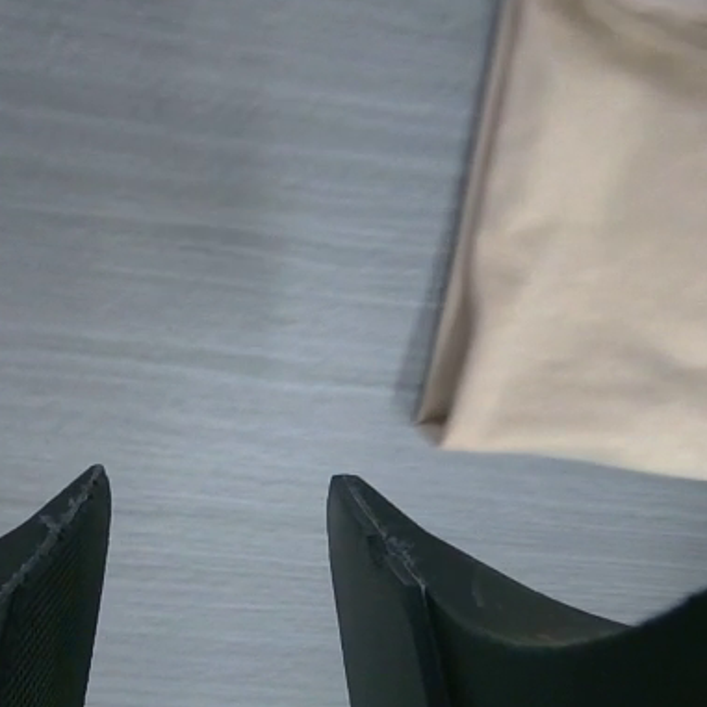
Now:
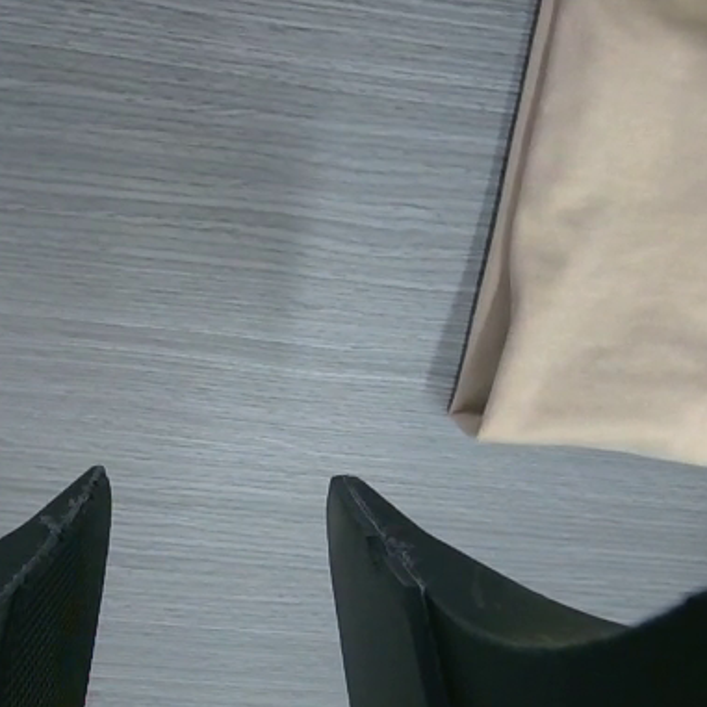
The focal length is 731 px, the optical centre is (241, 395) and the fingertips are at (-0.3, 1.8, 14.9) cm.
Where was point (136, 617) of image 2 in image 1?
[112, 625]
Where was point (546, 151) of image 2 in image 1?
[502, 176]
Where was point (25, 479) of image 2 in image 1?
[4, 490]
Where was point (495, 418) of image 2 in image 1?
[458, 427]
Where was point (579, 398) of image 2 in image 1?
[537, 408]
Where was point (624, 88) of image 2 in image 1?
[572, 119]
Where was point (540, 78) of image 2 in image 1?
[496, 109]
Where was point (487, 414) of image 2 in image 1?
[450, 424]
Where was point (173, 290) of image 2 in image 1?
[151, 305]
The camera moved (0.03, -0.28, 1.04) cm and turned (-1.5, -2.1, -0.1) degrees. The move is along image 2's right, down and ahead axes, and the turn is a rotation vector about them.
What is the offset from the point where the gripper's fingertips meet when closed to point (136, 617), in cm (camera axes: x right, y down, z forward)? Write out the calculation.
Same point in image 1: (112, 625)
Lens distortion: small
With the camera's turn undone = (112, 625) rotated by (1.5, 2.1, 0.1) degrees = (140, 603)
Shift in y = 603 − 617 = -14 px
Pixels from centre = 603 − 395 = 208 px
Depth = (focal length × move down − pixels from centre × move ahead) ÷ shift = (731 × (-0.28) − 208 × 1.04) ÷ (-14) = (-204.68 − 216.32) ÷ (-14) = -421 ÷ (-14) = 30.1 cm
Right of the camera = (x − centre x) × depth ÷ focal length = (136 − 241) × 30.1 ÷ 731 = -4.3 cm
Down from the camera = (y − centre y) × depth ÷ focal length = (617 − 395) × 30.1 ÷ 731 = 9.1 cm
From the fingertips = (right, down, depth) − fingertips = (-4.3, 9.1, 30.1) − (-0.3, 1.8, 14.9) = (-4.0, 7.3, 15.2) cm
Between the fingers? no
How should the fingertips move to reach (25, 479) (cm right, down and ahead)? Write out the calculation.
Same point in image 1: (4, 490)
Lens distortion: small
With the camera's turn undone = (4, 490) rotated by (1.5, 2.1, 0.1) degrees = (34, 469)
Shift in y = 469 − 479 = -10 px
Pixels from centre = 469 − 395 = 74 px
Depth = (focal length × move down − pixels from centre × move ahead) ÷ shift = (731 × (-0.28) − 74 × 1.04) ÷ (-10) = (-204.68 − 76.96) ÷ (-10) = -281.64 ÷ (-10) = 28.2 cm
Right of the camera = (x − centre x) × depth ÷ focal length = (25 − 241) × 28.2 ÷ 731 = -8.3 cm
Down from the camera = (y − centre y) × depth ÷ focal length = (479 − 395) × 28.2 ÷ 731 = 3.2 cm
From the fingertips = (right, down, depth) − fingertips = (-8.3, 3.2, 28.2) − (-0.3, 1.8, 14.9) = (-8.0, 1.4, 13.3) cm
Between the fingers? no
